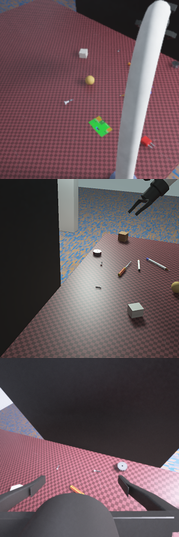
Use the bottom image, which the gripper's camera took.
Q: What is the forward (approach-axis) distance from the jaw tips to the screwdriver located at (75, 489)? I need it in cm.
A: 19.4 cm.
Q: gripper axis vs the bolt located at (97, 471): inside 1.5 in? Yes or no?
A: No.
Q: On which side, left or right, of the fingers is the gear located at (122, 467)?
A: Right.
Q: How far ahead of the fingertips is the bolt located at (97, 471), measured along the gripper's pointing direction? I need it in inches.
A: 9.4 in.
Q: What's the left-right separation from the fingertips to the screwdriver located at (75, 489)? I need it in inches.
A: Left 1.6 in.
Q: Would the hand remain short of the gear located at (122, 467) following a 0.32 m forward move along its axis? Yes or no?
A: No.
